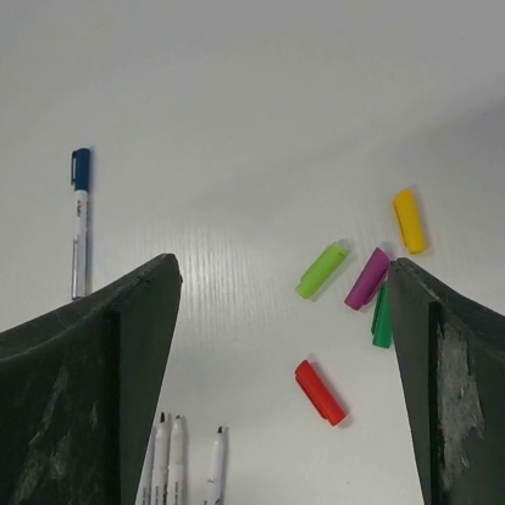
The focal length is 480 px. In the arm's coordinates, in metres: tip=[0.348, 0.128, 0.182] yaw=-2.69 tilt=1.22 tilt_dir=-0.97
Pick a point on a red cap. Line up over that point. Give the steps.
Red cap: at (308, 377)
Where the gripper would land: (397, 312)
Error right in the picture ≈ -0.057 m
Error up in the picture ≈ -0.039 m
Picture right, in the arm's axes = (cos(yaw), sin(yaw)) = (cos(-2.69), sin(-2.69)) = (-0.900, -0.436)
Picture up, in the arm's axes = (-sin(yaw), cos(yaw)) = (0.436, -0.900)
Move = error right · picture right + error up · picture up = -0.057 · (-0.900, -0.436) + (-0.039) · (0.436, -0.900) = (0.034, 0.060) m
Target = tip + move = (0.348, 0.128) + (0.034, 0.060) = (0.382, 0.188) m
Length of the move = √(0.034² + 0.060²) = 0.069 m
Already lined up (within 0.02 m)? 0.069 ≥ 0.02, so no
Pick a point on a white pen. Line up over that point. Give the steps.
White pen: at (215, 483)
Where the gripper would land: (397, 312)
Error right in the picture ≈ -0.121 m
Error up in the picture ≈ -0.105 m
Picture right, in the arm's axes = (cos(yaw), sin(yaw)) = (cos(-2.69), sin(-2.69)) = (-0.900, -0.436)
Picture up, in the arm's axes = (-sin(yaw), cos(yaw)) = (0.436, -0.900)
Move = error right · picture right + error up · picture up = -0.121 · (-0.900, -0.436) + (-0.105) · (0.436, -0.900) = (0.063, 0.147) m
Target = tip + move = (0.348, 0.128) + (0.063, 0.147) = (0.411, 0.275) m
Length of the move = √(0.063² + 0.147²) = 0.160 m
Already lined up (within 0.02 m)? 0.160 ≥ 0.02, so no
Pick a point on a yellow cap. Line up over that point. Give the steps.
Yellow cap: at (405, 206)
Where the gripper would land: (397, 312)
Error right in the picture ≈ 0.011 m
Error up in the picture ≈ 0.066 m
Picture right, in the arm's axes = (cos(yaw), sin(yaw)) = (cos(-2.69), sin(-2.69)) = (-0.900, -0.436)
Picture up, in the arm's axes = (-sin(yaw), cos(yaw)) = (0.436, -0.900)
Move = error right · picture right + error up · picture up = 0.011 · (-0.900, -0.436) + 0.066 · (0.436, -0.900) = (0.019, -0.064) m
Target = tip + move = (0.348, 0.128) + (0.019, -0.064) = (0.367, 0.064) m
Length of the move = √(0.019² + (-0.064)²) = 0.067 m
Already lined up (within 0.02 m)? 0.067 ≥ 0.02, so no
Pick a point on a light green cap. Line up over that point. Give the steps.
Light green cap: at (334, 254)
Where the gripper would land: (397, 312)
Error right in the picture ≈ -0.037 m
Error up in the picture ≈ 0.038 m
Picture right, in the arm's axes = (cos(yaw), sin(yaw)) = (cos(-2.69), sin(-2.69)) = (-0.900, -0.436)
Picture up, in the arm's axes = (-sin(yaw), cos(yaw)) = (0.436, -0.900)
Move = error right · picture right + error up · picture up = -0.037 · (-0.900, -0.436) + 0.038 · (0.436, -0.900) = (0.050, -0.018) m
Target = tip + move = (0.348, 0.128) + (0.050, -0.018) = (0.398, 0.110) m
Length of the move = √(0.050² + (-0.018)²) = 0.053 m
Already lined up (within 0.02 m)? 0.053 ≥ 0.02, so no
